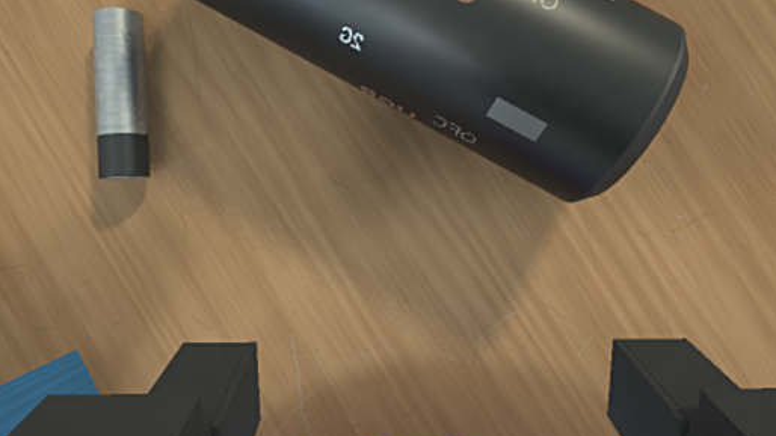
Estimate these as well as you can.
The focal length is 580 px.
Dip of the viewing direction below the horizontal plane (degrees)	88
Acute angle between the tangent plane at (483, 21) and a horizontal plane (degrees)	9
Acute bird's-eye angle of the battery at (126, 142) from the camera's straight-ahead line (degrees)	6
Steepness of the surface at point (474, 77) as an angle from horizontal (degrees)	34
